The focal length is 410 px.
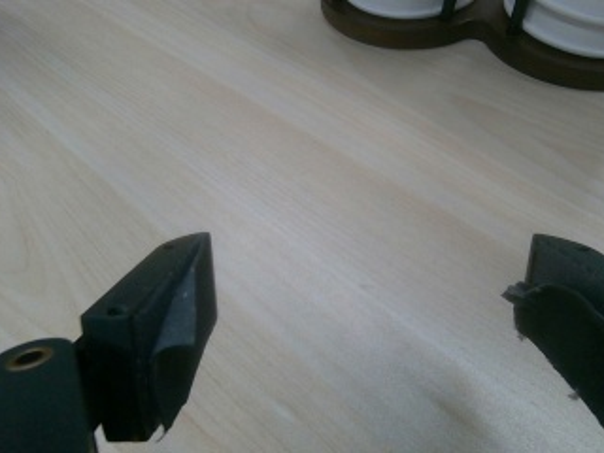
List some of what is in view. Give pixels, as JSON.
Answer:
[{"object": "cups", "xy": [591, 17]}]

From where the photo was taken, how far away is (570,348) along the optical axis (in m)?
0.08

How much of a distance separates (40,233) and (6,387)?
0.14 metres

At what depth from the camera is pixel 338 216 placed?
0.17 metres

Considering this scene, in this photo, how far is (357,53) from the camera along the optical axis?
23.2 cm

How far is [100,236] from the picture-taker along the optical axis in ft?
0.58

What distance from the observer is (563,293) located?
7.7cm

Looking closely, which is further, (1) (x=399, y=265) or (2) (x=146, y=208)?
(2) (x=146, y=208)

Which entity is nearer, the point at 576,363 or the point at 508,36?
the point at 576,363

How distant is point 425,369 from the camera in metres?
0.13

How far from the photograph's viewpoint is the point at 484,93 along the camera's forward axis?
202 millimetres

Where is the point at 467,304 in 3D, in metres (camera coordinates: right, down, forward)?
(0.059, 0.028, 0.141)

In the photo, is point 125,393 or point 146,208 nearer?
point 125,393

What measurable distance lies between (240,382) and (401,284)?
0.214 ft

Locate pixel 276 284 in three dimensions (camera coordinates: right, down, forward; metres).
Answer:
(-0.009, 0.022, 0.155)

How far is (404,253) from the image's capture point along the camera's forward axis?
15.6 centimetres

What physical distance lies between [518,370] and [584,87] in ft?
0.50

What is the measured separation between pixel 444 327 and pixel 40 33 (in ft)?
1.00
